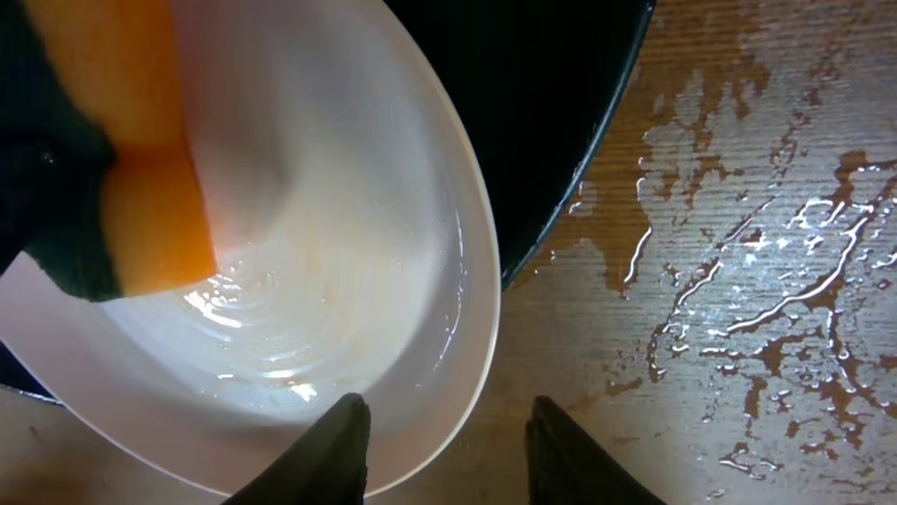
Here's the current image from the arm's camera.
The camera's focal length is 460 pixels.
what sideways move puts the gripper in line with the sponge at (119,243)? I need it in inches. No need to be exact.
4in to the left
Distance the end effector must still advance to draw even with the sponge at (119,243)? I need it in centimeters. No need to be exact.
About 4cm
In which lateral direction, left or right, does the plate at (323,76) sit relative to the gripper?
Left
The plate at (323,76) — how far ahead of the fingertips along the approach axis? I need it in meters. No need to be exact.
About 0.06m
